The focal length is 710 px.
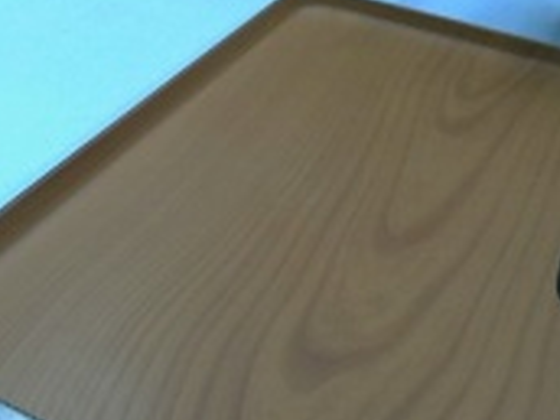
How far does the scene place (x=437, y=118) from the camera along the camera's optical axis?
1.190 ft

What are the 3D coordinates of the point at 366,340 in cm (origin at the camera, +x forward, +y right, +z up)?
(23.8, 2.7, -4.2)

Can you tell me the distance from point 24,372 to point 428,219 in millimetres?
169

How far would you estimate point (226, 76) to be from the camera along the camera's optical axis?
1.203 feet

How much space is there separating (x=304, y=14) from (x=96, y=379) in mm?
305

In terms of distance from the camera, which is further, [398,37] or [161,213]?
[398,37]

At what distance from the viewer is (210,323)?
0.230 m

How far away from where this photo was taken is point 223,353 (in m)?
0.222

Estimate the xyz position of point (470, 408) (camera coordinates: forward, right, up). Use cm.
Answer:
(22.5, 5.5, -5.9)

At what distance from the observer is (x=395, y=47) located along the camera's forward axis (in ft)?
1.397

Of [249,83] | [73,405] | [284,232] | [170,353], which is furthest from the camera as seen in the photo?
[249,83]

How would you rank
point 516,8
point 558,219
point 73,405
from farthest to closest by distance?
point 516,8 → point 558,219 → point 73,405

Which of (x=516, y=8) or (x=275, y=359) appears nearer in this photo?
(x=275, y=359)

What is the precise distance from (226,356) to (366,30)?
0.275 metres

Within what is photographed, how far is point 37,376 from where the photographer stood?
0.659 feet

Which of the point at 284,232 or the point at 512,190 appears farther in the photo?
the point at 512,190

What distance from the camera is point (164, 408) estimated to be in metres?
0.201

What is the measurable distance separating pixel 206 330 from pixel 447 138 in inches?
6.82

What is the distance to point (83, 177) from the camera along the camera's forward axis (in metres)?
0.274

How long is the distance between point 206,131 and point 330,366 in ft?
0.444

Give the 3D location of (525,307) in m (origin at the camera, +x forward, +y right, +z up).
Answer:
(0.267, 0.084, -0.034)

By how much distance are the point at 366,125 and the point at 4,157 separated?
0.555 feet

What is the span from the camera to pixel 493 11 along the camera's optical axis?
19.50 inches
